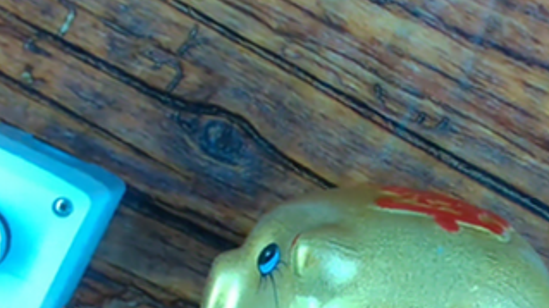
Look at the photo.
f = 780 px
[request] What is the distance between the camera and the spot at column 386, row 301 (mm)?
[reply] 290 mm
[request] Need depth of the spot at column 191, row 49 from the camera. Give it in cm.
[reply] 40.3 cm
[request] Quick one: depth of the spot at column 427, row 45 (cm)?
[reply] 40.1 cm
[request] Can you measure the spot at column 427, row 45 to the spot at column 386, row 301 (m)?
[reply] 0.162 m
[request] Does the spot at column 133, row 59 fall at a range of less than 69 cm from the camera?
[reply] yes
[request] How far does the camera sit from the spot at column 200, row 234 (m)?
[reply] 0.408 m
